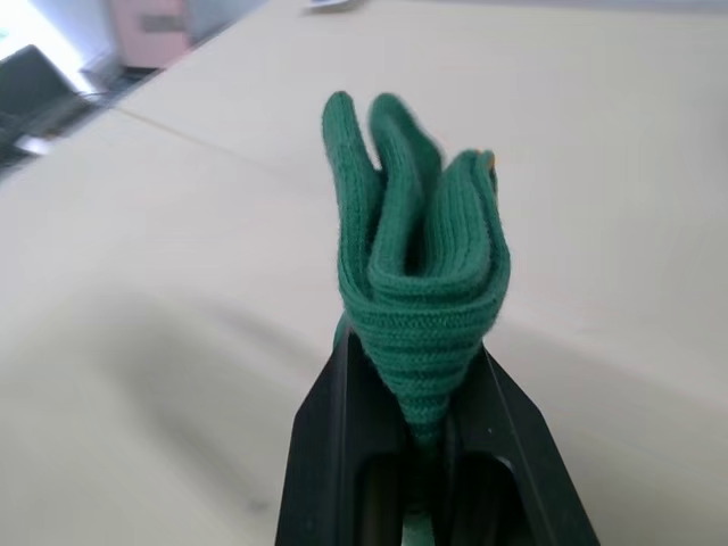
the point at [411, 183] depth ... 76 mm
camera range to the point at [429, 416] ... 61 mm
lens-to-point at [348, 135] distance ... 83 mm
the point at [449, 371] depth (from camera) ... 61 mm
